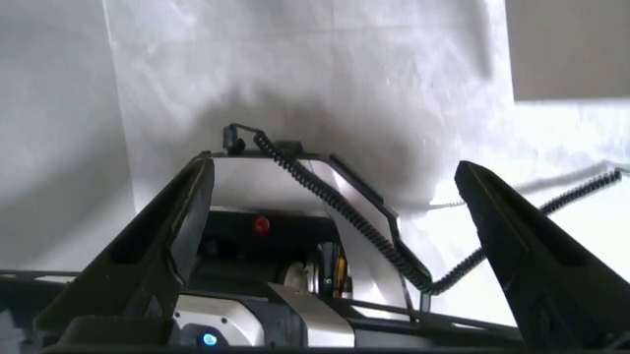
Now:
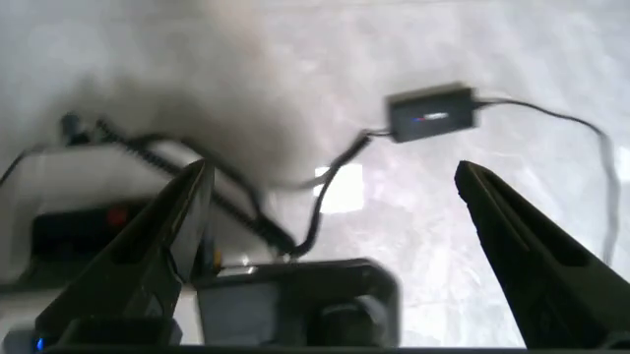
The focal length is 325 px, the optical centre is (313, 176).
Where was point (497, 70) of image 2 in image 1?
out of view
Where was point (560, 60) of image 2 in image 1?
out of view
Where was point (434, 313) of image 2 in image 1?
out of view
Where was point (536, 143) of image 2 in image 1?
out of view
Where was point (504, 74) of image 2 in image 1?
out of view
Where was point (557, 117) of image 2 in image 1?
out of view
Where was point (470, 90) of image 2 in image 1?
out of view
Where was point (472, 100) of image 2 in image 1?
out of view
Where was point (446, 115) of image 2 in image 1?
out of view
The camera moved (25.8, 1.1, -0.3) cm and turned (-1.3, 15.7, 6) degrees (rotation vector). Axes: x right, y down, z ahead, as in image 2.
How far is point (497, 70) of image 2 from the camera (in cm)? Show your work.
Same point in image 1: out of view, so can't triangulate
Estimated depth: about 78.6 cm
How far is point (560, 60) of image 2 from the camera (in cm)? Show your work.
Same point in image 1: out of view, so can't triangulate
Estimated depth: about 79.4 cm
